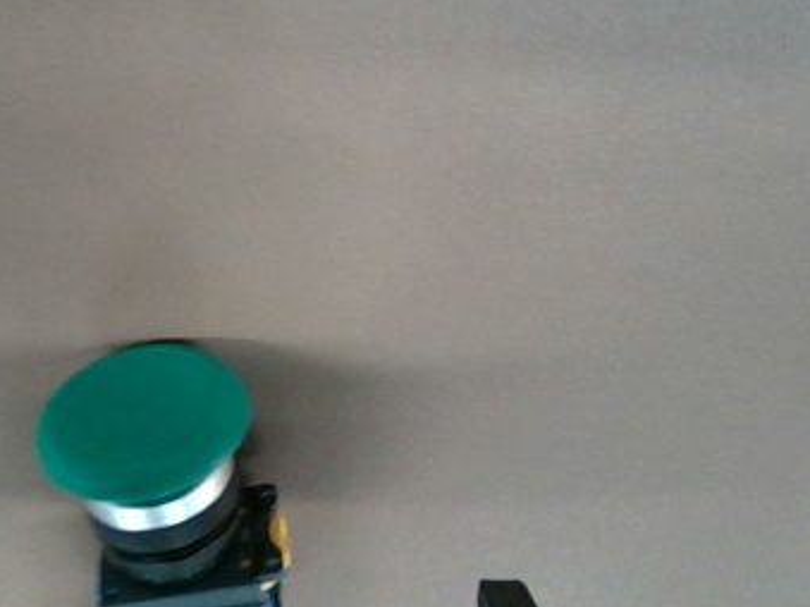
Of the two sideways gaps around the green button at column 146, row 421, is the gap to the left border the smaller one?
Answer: Yes.
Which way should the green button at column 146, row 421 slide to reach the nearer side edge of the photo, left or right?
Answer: Left.
